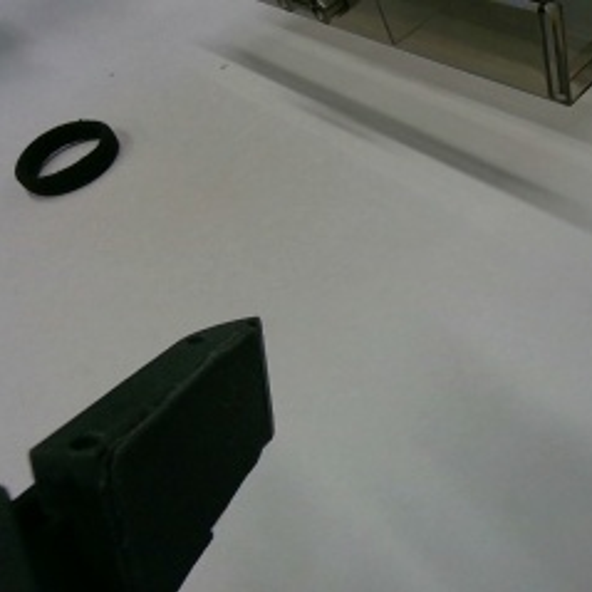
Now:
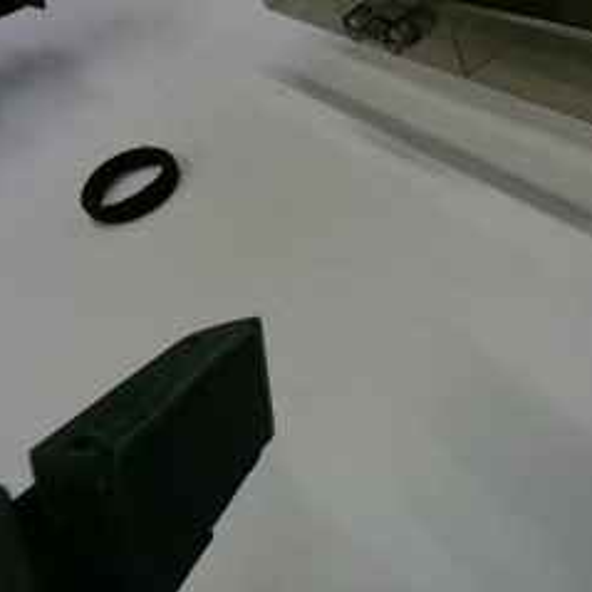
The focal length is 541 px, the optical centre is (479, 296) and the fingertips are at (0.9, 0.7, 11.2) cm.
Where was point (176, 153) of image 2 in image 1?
[115, 126]
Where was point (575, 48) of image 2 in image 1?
[493, 17]
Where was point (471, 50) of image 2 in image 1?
[397, 20]
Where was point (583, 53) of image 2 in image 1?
[501, 22]
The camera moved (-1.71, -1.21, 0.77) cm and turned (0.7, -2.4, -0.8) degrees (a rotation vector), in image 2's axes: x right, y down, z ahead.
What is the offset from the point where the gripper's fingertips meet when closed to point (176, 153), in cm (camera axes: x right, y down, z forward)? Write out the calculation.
Match in image 1: (115, 126)
Lens distortion: small
With the camera's turn undone = (115, 126) rotated by (-0.7, 2.4, 0.8) degrees = (151, 133)
Disparity in x = 151 - 176 = -25 px
Pixels from centre = 151 - 479 = -328 px
Depth = (focal length * move right - pixels from centre * move ahead) / disparity = (541 * (-1.71) - (-328) * 0.77) / (-25) = (-925.11 - (-252.56)) / (-25) = -672.55 / (-25) = 26.9 cm
Right of the camera ~ -15.2 cm
Down from the camera ~ -7.2 cm
From the fingertips = (right, down, depth) - fingertips = (-15.2, -7.2, 26.9) - (0.9, 0.7, 11.2) = (-16.1, -7.9, 15.7) cm
Between the fingers? no
